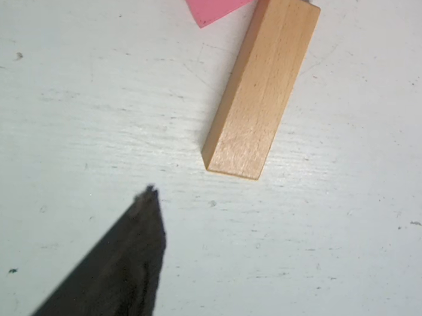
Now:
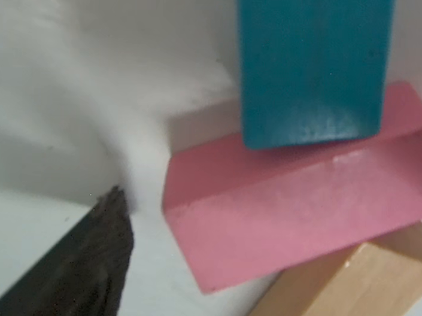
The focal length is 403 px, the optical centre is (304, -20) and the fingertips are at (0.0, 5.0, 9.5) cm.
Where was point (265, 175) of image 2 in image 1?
out of view
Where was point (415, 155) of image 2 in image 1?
out of view
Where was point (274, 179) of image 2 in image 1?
out of view
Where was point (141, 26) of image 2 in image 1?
out of view
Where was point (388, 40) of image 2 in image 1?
out of view
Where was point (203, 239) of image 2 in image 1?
out of view
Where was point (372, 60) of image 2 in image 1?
out of view
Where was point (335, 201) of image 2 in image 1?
out of view
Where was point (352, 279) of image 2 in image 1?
[275, 16]
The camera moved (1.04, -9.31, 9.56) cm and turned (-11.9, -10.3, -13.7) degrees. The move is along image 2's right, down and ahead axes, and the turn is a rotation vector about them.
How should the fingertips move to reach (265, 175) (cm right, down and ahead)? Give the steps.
Same point in image 1: out of view, so can't triangulate
Depth ≈ 8.4 cm
Right of the camera ≈ -0.8 cm
Down from the camera ≈ 3.8 cm
From the fingertips = (right, down, depth) − fingertips = (-0.8, 3.8, 8.4) − (0.0, 5.0, 9.5) = (-0.8, -1.2, -1.1) cm
Between the fingers? maybe
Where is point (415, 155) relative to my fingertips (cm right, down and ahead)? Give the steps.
Same point in image 1: out of view, so can't triangulate
Depth ≈ 8.7 cm
Right of the camera ≈ 2.4 cm
Down from the camera ≈ 3.6 cm
From the fingertips = (right, down, depth) − fingertips = (2.4, 3.6, 8.7) − (0.0, 5.0, 9.5) = (2.4, -1.4, -0.8) cm
Between the fingers? maybe
